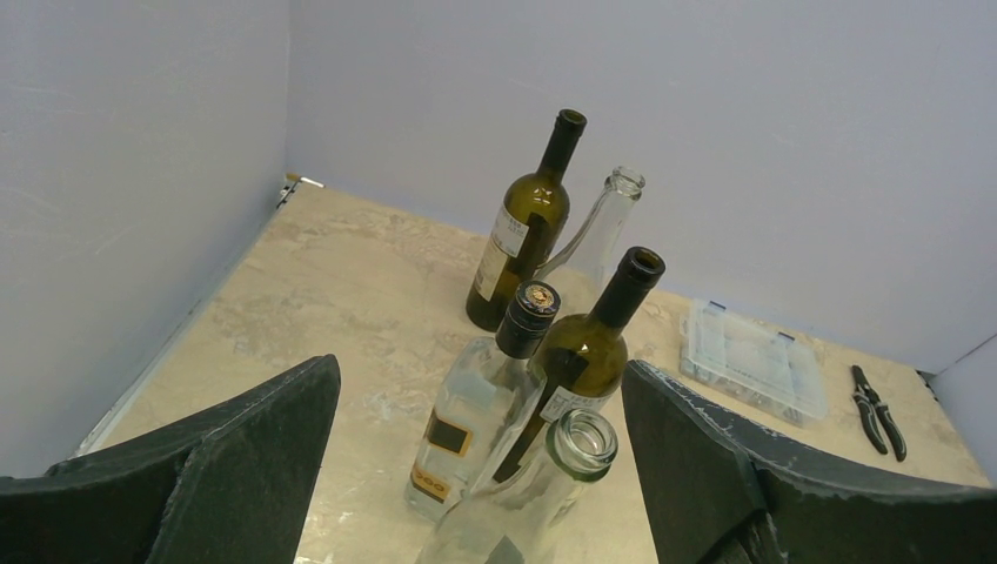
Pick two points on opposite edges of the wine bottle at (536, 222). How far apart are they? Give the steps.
Physical size ~ 7.2 cm
Edge pixels: (501, 205), (559, 234)
Apparent size = sqrt((559 - 501)**2 + (234 - 205)**2) = 65 px
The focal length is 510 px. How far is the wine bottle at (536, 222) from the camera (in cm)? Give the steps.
Depth = focal length * physical size / apparent size = 510 * 7.2 / 65 = 56.5 cm
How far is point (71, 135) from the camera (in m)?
0.36
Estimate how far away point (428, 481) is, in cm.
43.1
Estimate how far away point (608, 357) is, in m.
0.40
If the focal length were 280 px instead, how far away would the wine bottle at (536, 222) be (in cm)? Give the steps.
Depth = focal length * physical size / apparent size = 280 * 7.2 / 65 = 31.0 cm
